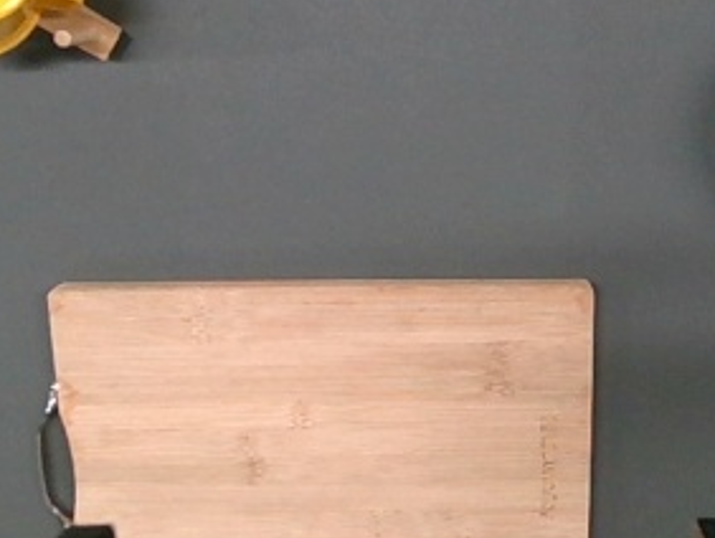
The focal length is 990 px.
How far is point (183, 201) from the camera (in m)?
0.594
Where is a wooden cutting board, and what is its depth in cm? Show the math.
Position in the image: (315, 458)
Edges: (72, 459), (589, 459)
Span in the image = 589 − 72 = 517 px
Real span ≈ 32.6 cm
Distance from the camera = focal length × real span / span in the image = 990 × 32.6 / 517 = 62.4 cm
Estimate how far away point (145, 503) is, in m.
0.623
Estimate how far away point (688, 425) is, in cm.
62.8
